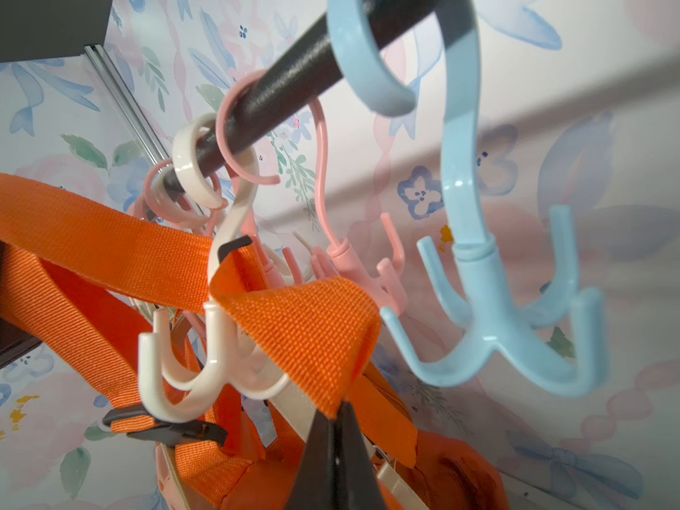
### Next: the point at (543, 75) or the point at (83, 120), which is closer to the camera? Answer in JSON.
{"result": "point at (543, 75)"}

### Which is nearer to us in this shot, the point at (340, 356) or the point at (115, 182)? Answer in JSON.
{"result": "point at (340, 356)"}

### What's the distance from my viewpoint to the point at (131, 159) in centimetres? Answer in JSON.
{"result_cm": 66.5}

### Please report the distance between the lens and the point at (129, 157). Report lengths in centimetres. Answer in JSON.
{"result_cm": 66.4}

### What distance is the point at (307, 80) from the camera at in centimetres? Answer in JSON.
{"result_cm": 9.2}

